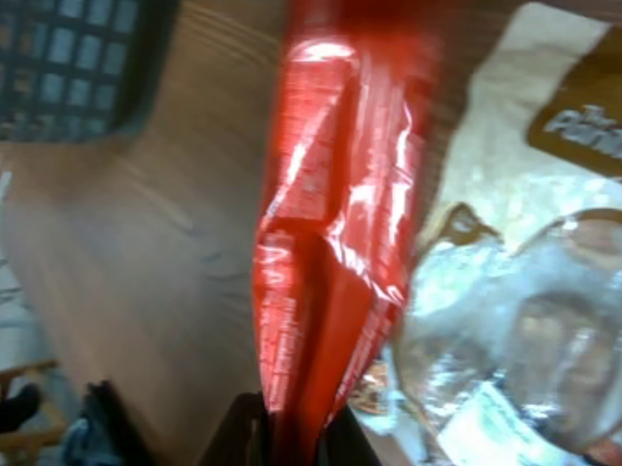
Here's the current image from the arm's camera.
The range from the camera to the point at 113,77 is 48.1 centimetres.
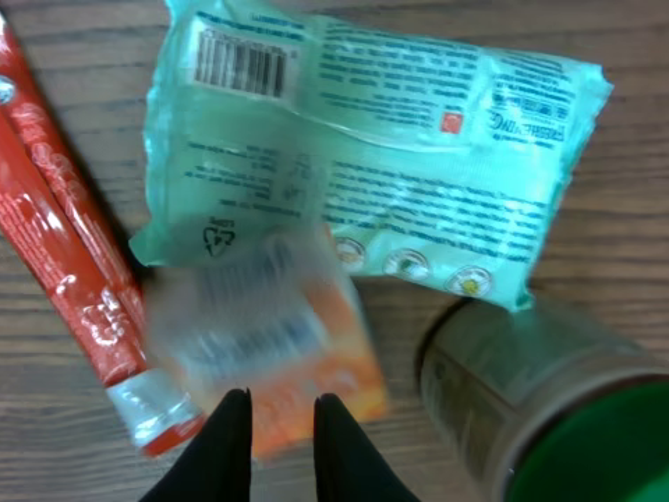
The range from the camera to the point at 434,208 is 13.0 centimetres.
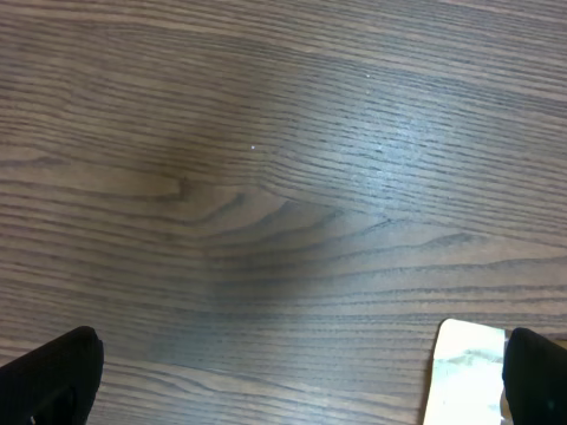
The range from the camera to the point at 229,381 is 25.6 centimetres.
